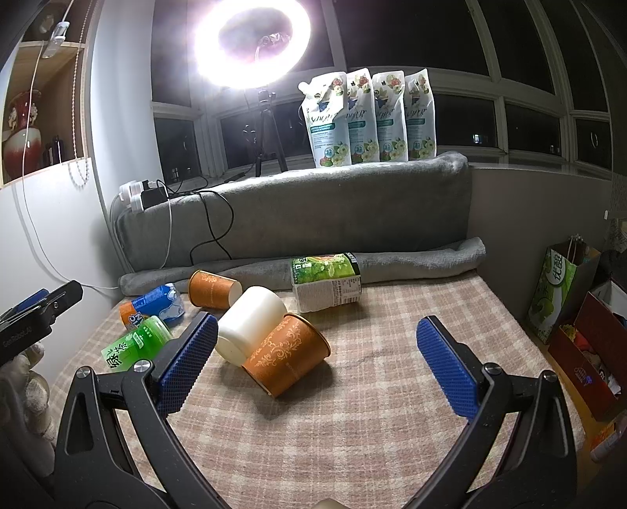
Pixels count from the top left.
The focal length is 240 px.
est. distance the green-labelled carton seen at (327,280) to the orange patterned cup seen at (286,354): 13 cm
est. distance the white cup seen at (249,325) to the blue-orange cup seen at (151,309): 22 cm
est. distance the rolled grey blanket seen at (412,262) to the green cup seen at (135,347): 45 cm
